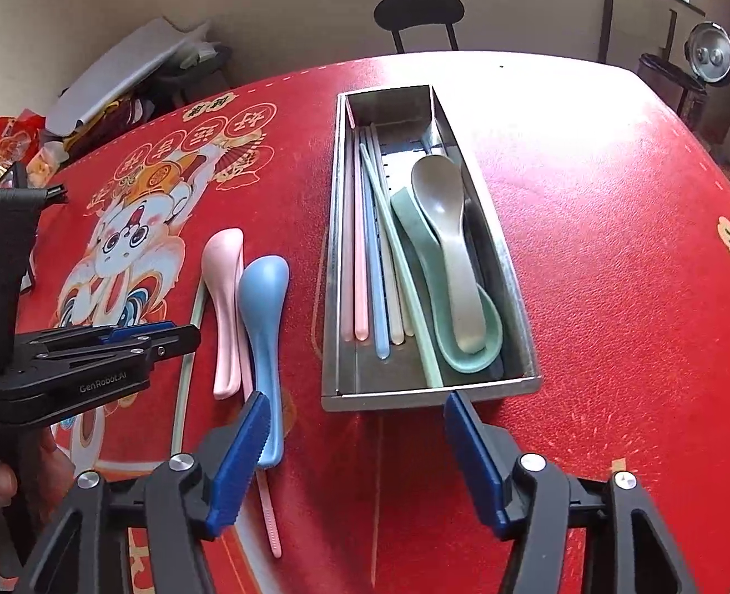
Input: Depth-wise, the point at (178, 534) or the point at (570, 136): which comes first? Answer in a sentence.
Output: The point at (178, 534) is the nearer one.
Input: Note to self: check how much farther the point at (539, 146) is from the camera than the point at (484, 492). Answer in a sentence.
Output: The point at (539, 146) is farther by 19.7cm.
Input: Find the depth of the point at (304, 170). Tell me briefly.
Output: Around 29.5cm.
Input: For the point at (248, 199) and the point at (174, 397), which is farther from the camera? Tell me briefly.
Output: The point at (248, 199), I'd say.
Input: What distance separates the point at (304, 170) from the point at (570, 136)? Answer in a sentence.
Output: I get 26.6cm.
